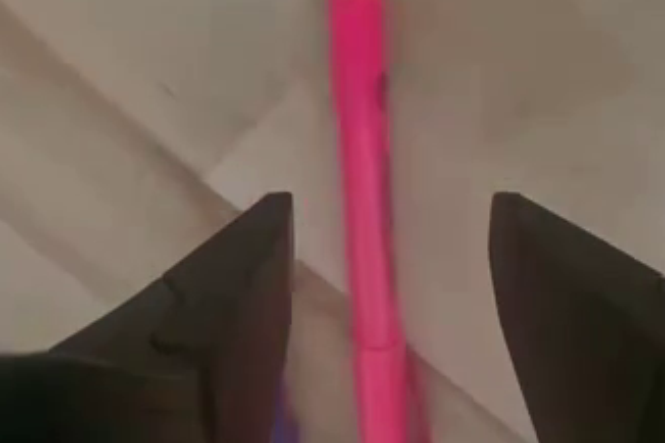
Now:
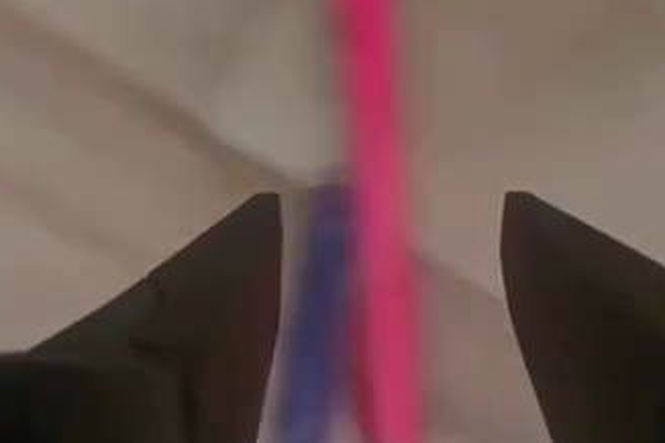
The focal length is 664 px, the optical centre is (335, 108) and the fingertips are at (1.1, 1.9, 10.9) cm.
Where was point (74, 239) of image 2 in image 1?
[62, 262]
